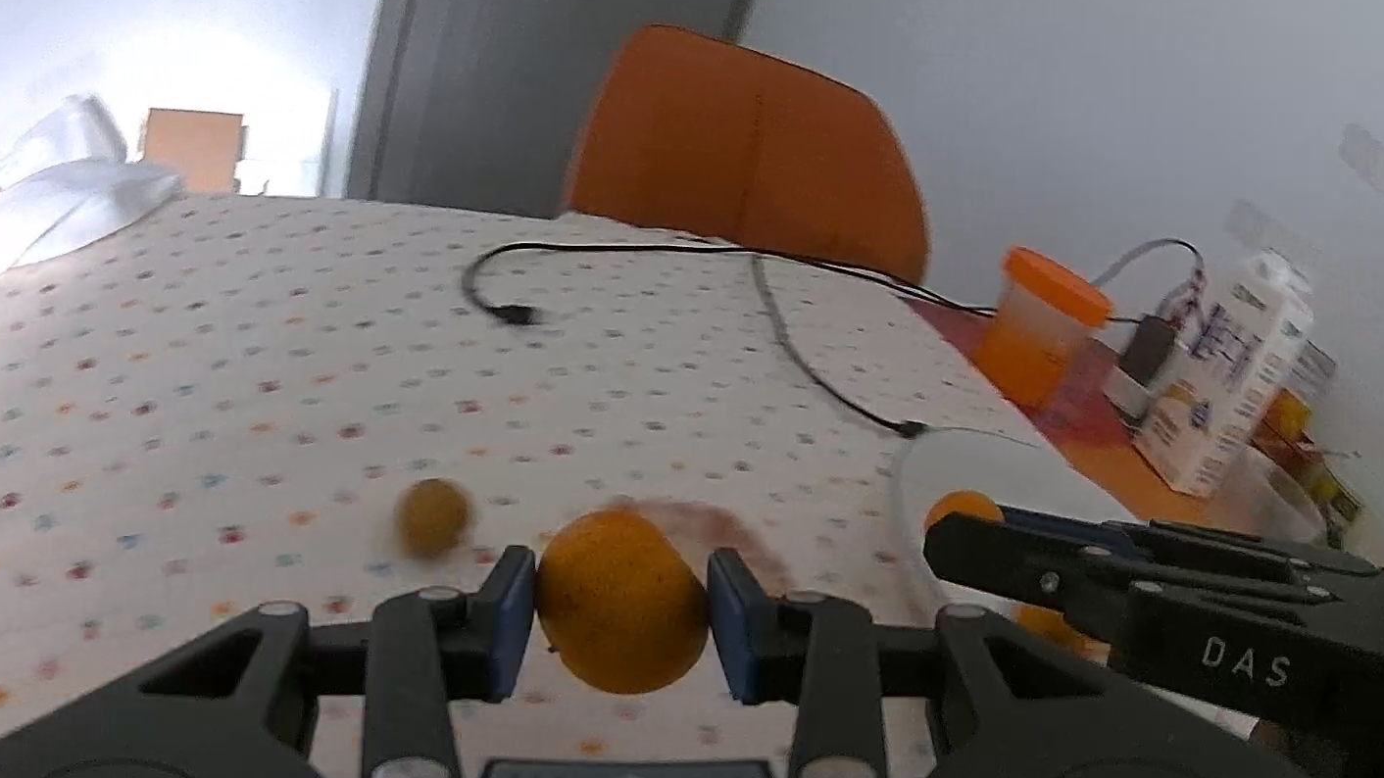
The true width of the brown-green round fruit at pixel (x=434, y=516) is 1.1 inches.
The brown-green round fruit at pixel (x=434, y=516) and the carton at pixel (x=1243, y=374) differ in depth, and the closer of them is the brown-green round fruit.
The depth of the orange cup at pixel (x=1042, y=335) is 19.9 inches.
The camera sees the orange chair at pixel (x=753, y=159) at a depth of 32.0 inches.
